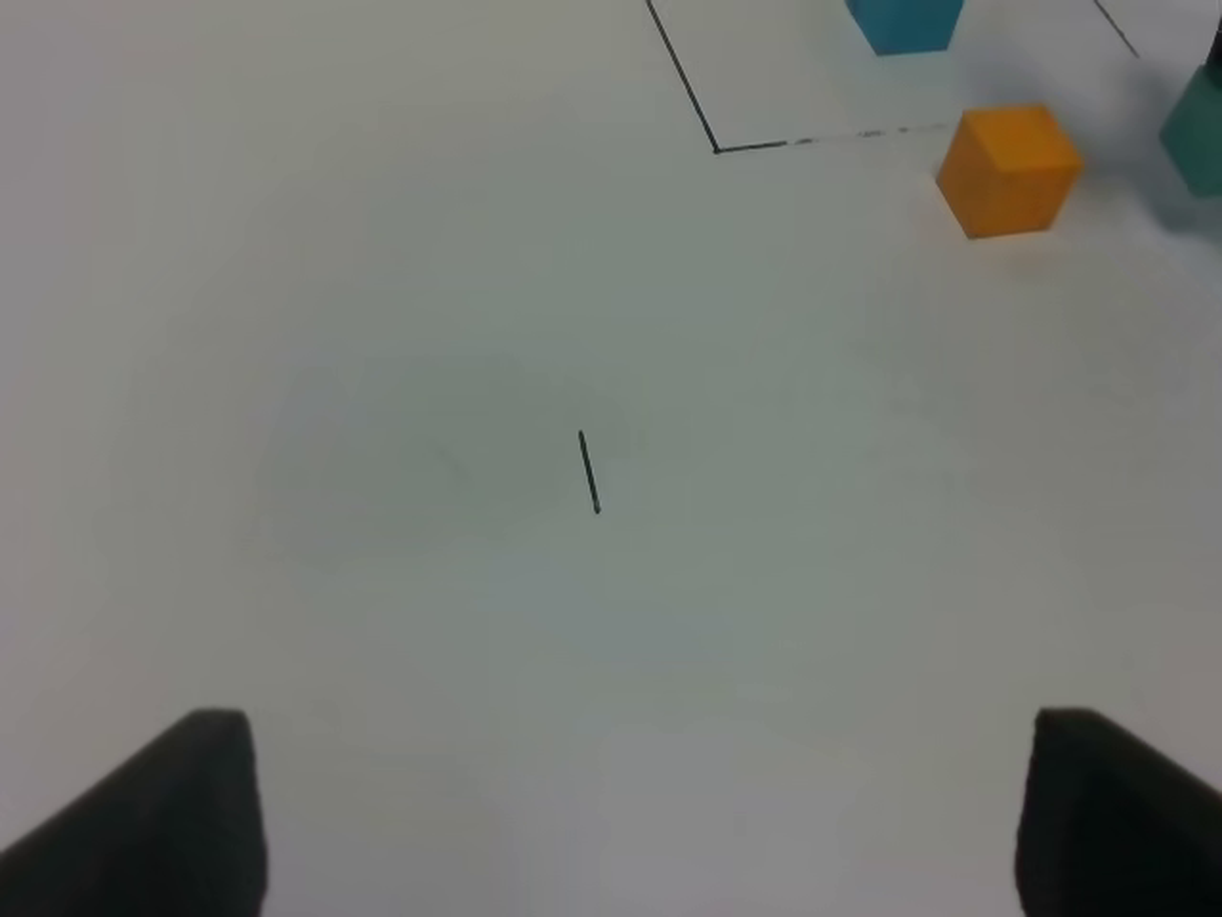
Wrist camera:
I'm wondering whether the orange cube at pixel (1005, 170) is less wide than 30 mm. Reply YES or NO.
NO
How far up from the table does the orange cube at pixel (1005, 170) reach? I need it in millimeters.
37
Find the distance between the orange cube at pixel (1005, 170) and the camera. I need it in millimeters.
494
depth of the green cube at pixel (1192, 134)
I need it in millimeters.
477
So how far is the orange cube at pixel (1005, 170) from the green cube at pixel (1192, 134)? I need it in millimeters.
73
